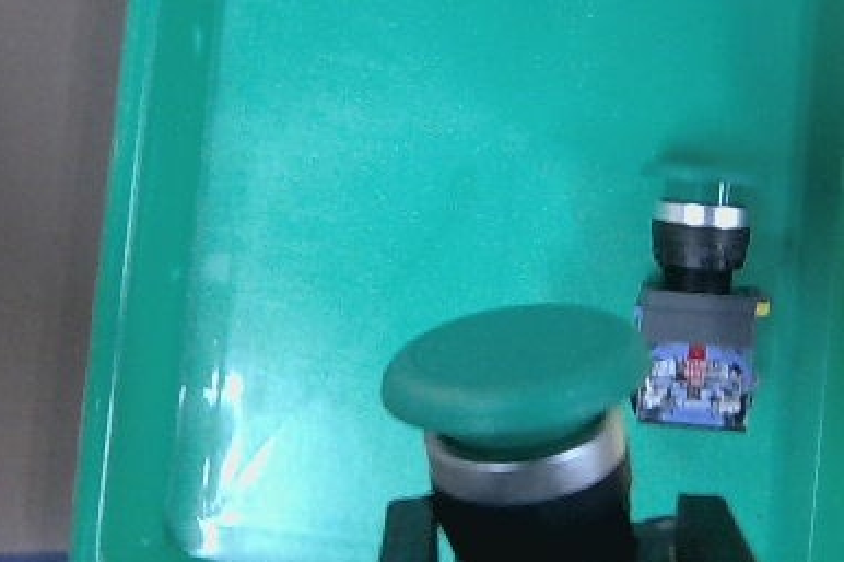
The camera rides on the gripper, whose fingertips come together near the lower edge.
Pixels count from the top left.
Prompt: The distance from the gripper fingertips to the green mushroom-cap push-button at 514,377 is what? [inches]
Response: Something like 1.5 in.

